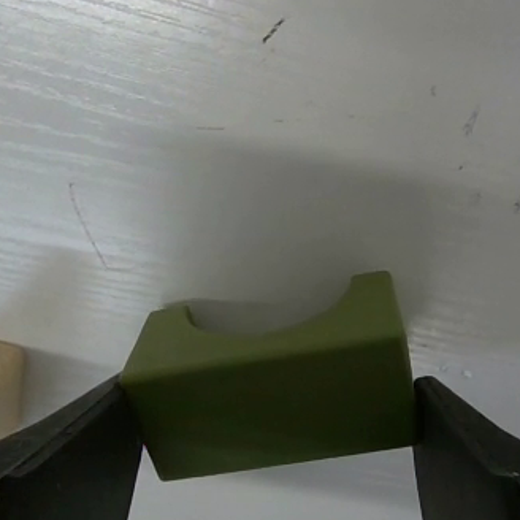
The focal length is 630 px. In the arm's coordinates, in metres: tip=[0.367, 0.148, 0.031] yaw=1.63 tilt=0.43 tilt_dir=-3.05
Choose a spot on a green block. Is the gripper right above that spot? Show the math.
Green block: at (316, 390)
Spot straight below the gripper: (276, 387)
Offset right in the image ≈ 0.009 m
Offset up in the image ≈ 0.010 m
Image right, in the arm's axes = (cos(yaw), sin(yaw)) = (cos(1.63), sin(1.63)) = (-0.059, 0.998)
Image up, in the arm's axes = (-sin(yaw), cos(yaw)) = (-0.998, -0.059)
Move = offset right × image right + offset up × image up = 0.009 × (-0.059, 0.998) + 0.010 × (-0.998, -0.059) = (-0.011, 0.008) m
New position = tip + move = (0.367, 0.148) + (-0.011, 0.008) = (0.356, 0.156) m
Distance to move = √((-0.011)² + 0.008²) = 0.014 m
Lined up (within 0.02 m)? 0.014 < 0.02, so yes
